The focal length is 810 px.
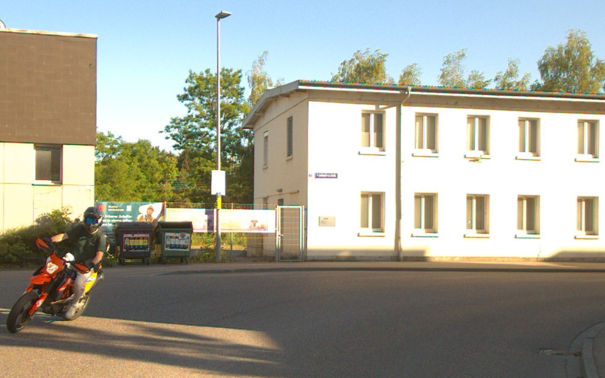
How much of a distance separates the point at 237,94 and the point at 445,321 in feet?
184

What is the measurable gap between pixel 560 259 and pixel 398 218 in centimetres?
718

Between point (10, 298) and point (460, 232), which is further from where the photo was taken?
point (460, 232)

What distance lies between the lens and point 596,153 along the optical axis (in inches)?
1358

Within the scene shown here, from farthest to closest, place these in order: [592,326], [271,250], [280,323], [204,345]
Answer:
[271,250], [592,326], [280,323], [204,345]

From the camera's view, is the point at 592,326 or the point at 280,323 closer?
the point at 280,323

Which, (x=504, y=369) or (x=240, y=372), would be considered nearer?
(x=240, y=372)

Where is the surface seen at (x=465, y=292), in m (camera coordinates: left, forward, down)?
(-4.05, 20.38, 2.46)

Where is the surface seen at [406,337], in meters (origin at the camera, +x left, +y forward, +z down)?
(-1.50, 11.73, 2.05)

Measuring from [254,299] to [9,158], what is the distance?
14.4 meters

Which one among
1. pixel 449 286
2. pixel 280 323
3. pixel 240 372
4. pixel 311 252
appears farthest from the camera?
pixel 311 252

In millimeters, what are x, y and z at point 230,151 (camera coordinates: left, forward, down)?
(5904, 66728, -2969)

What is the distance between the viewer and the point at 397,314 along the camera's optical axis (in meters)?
14.8

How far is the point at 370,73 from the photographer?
213ft

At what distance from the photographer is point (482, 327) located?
13354 mm

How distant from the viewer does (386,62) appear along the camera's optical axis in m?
65.6

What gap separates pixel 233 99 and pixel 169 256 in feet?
127

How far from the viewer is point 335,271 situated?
26536 mm

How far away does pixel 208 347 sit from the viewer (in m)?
10.1

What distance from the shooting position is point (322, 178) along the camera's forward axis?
31.4 metres

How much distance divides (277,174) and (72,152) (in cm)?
1107

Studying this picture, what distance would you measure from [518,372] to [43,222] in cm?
2155

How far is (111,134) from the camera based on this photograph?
60819mm
